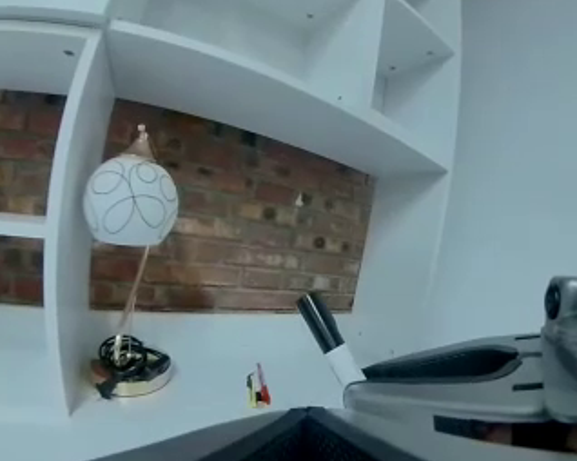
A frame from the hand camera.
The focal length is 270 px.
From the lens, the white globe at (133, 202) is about 31.9 cm away.
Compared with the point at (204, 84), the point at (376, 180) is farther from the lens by 38.3 cm.
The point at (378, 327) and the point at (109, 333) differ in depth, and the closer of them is the point at (109, 333).
